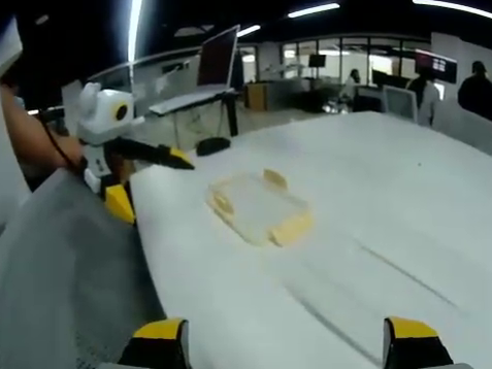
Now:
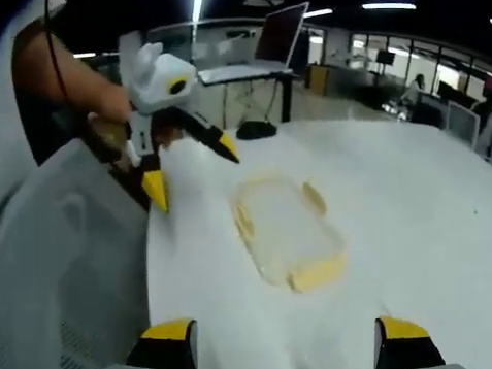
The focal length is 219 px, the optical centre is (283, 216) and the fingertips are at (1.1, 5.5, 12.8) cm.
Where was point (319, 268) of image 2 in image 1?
[293, 226]
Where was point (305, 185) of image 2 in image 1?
[265, 171]
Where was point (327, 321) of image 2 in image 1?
[311, 260]
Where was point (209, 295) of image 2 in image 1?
[207, 266]
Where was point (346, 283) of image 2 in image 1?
[319, 232]
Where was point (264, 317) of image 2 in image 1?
[258, 270]
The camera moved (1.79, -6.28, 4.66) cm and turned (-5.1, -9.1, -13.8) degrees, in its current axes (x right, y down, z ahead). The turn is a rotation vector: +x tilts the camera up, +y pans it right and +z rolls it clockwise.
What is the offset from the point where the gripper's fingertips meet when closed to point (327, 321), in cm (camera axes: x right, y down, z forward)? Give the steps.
Same point in image 1: (311, 260)
Lens distortion: too large to triangulate
Depth by eye: about 19.3 cm
Right of the camera: about 4.3 cm
Down from the camera: about 10.2 cm
From the fingertips = (right, down, depth) - fingertips = (4.3, 10.2, 19.3) - (1.1, 5.5, 12.8) = (3.2, 4.7, 6.5) cm
Between the fingers? no
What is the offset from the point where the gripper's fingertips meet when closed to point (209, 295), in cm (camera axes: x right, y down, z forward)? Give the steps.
Same point in image 1: (207, 266)
Lens distortion: too large to triangulate
Depth by eye: about 20.6 cm
Right of the camera: about -7.6 cm
Down from the camera: about 8.1 cm
From the fingertips = (right, down, depth) - fingertips = (-7.6, 8.1, 20.6) - (1.1, 5.5, 12.8) = (-8.7, 2.6, 7.8) cm
Between the fingers? no
